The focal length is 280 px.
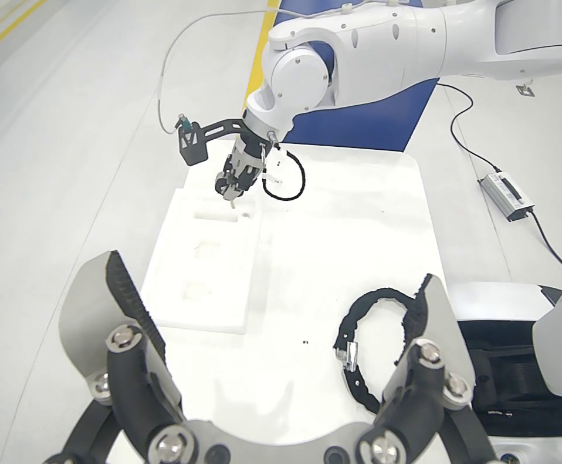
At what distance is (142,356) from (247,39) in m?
2.802

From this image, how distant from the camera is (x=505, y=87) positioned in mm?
2190

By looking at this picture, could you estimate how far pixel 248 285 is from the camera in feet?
1.693

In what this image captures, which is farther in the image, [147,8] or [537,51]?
[147,8]

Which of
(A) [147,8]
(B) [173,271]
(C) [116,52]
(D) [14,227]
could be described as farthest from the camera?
(A) [147,8]

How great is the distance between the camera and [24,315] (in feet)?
3.537

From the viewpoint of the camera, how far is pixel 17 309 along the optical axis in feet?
3.579

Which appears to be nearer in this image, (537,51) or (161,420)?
(161,420)

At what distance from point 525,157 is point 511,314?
57.58 inches

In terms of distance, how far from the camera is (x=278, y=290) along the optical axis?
0.554m

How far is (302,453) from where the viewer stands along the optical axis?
0.179 feet

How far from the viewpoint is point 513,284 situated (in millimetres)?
881

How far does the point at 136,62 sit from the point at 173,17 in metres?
0.768

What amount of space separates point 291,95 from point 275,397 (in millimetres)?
461

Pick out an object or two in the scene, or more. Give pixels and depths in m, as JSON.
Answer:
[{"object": "lock", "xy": [366, 329], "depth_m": 0.512}]

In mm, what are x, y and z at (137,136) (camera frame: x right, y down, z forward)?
(-857, -569, 1708)

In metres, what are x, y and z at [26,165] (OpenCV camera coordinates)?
(-1.459, -0.389, 1.567)

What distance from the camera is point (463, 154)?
1745mm
